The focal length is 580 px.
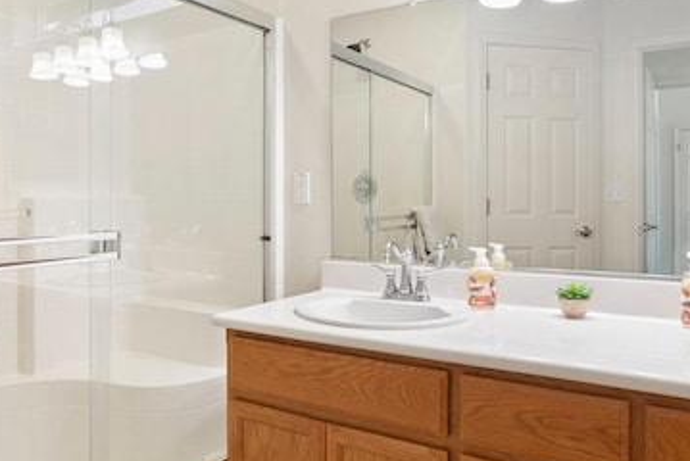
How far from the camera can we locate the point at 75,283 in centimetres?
204

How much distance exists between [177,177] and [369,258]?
0.77 meters

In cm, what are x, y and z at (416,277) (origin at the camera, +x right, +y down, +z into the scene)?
(23, 15, 192)

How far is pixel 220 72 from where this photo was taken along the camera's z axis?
7.28 ft

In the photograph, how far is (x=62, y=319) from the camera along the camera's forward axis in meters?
2.10

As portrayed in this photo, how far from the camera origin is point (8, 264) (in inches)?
67.0

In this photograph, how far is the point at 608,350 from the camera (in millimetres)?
1285

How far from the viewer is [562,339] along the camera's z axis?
4.60ft

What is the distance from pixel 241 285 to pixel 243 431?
0.74 m

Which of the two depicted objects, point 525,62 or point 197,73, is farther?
point 197,73

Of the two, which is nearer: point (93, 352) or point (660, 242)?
point (660, 242)

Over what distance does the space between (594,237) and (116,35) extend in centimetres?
166

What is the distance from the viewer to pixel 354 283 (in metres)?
2.18

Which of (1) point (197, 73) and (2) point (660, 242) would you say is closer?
(2) point (660, 242)

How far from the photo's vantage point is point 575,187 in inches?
69.5

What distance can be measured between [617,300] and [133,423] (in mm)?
1598

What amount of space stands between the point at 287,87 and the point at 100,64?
70 centimetres

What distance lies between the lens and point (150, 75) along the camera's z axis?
80.9 inches

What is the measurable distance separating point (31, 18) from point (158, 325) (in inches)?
46.0

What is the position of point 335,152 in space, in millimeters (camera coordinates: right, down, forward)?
(-36, -304, 2230)

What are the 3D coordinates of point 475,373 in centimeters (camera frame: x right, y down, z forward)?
(29, 31, 132)
